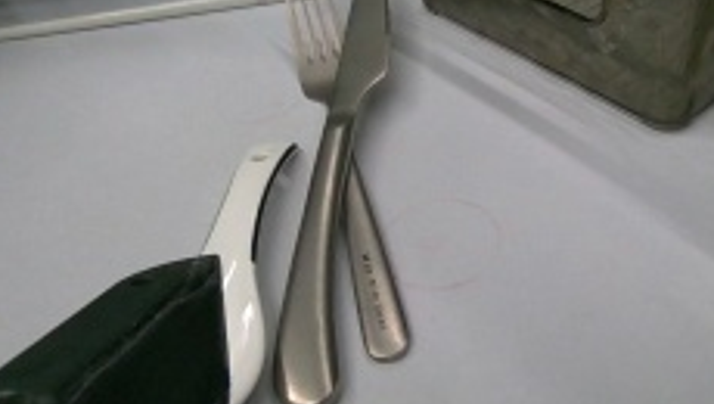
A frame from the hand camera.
Can you tell me whether the fork seen at (311, 20) or the knife seen at (321, 247) is closer to the camera?
The knife
What distance is there between the knife seen at (321, 247) and the white spoon seen at (246, 222)?
0.026 metres
depth from camera for the white spoon seen at (246, 222)
0.222 metres
Compute the norm of the vector from the surface at (57, 125) to the fork seen at (311, 20).
0.121 metres
how far behind the surface at (566, 327), depth-wise, is the surface at (259, 247)?
0.049 metres
the camera and the surface at (97, 346) more than 0.16 metres apart?
No
Please compute the straight-line distance between the surface at (349, 41) and the surface at (259, 247).
0.099 metres
i need the depth for the surface at (464, 76)
0.280 metres
